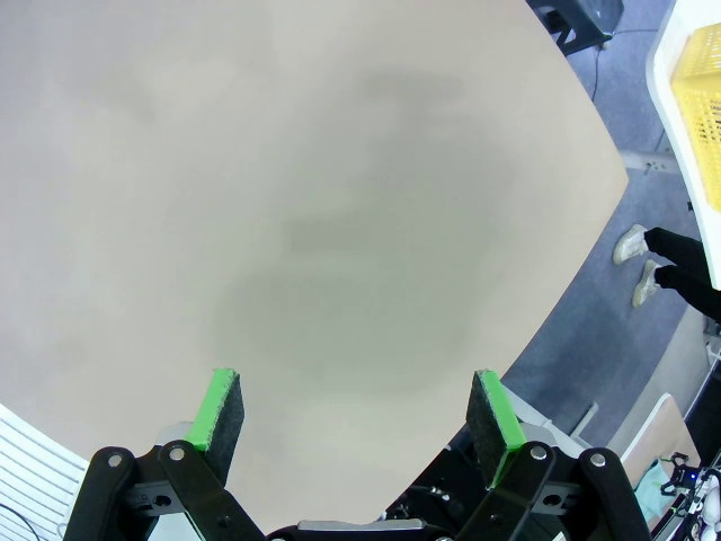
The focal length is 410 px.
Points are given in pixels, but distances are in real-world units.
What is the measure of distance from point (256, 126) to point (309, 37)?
8.0cm

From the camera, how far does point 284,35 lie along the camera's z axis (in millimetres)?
259

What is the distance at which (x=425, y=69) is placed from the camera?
0.304 m

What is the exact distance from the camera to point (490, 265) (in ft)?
1.233

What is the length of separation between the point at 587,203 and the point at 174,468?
458 millimetres

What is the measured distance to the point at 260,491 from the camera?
35.1cm

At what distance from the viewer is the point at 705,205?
0.536 metres

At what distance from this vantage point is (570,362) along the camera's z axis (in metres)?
1.818

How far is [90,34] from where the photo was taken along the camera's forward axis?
0.206m

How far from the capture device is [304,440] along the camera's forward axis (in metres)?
0.353

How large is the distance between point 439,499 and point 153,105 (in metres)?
1.522

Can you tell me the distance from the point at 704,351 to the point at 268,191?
155.23 inches

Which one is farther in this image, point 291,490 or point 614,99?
point 614,99

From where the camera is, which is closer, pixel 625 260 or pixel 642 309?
pixel 625 260

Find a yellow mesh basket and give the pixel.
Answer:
(699,90)

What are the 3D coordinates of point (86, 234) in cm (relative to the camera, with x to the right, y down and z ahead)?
(-19.9, -3.1, 24.5)

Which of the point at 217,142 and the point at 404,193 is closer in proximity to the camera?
the point at 217,142

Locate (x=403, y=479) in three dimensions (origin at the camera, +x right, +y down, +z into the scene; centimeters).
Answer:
(4.5, 22.1, 41.2)
